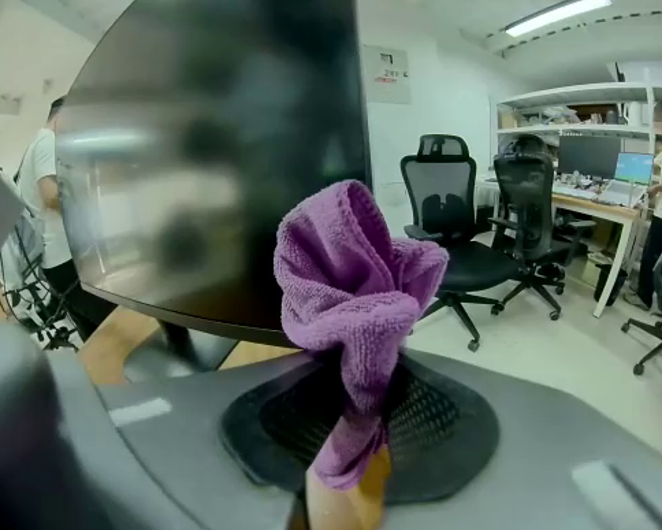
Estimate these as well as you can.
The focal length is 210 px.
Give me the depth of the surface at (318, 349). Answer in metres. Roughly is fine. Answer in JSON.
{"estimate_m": 0.09}
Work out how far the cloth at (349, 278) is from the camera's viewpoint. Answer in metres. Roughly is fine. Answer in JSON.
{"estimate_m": 0.10}
